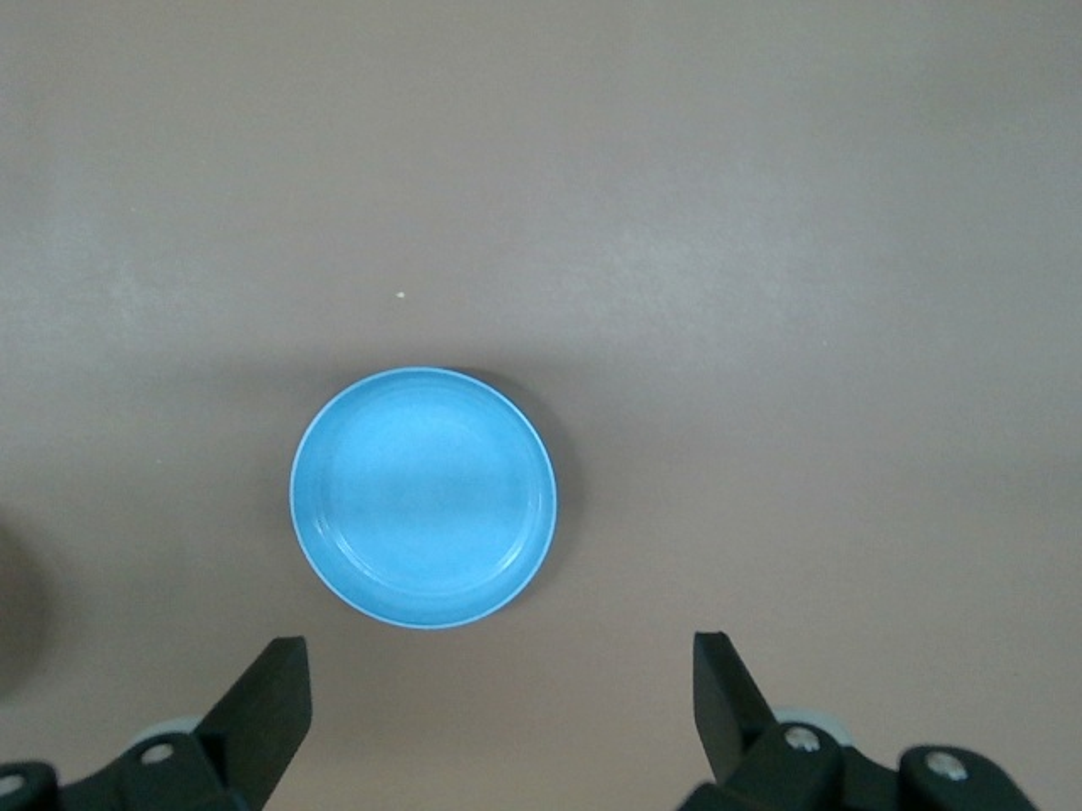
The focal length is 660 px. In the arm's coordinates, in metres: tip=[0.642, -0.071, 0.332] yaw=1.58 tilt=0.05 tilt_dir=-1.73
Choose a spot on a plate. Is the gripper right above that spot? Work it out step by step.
Plate: pixel (423, 485)
Going straight down, the gripper lands at: (549, 439)
Gap right in the picture: about -0.096 m
Gap up in the picture: about -0.033 m
Picture right, in the arm's axes = (cos(yaw), sin(yaw)) = (cos(1.58), sin(1.58)) = (-0.009, 1.000)
Picture up, in the arm's axes = (-sin(yaw), cos(yaw)) = (-1.000, -0.009)
Move = gap right * picture right + gap up * picture up = -0.096 * (-0.009, 1.000) + (-0.033) * (-1.000, -0.009) = (0.034, -0.096) m
Goal = tip + move = (0.642, -0.071) + (0.034, -0.096) = (0.676, -0.167) m
Distance to move = sqrt(0.034^2 + (-0.096)^2) = 0.102 m
Lined up (within 0.02 m)? 0.102 >= 0.02, so no
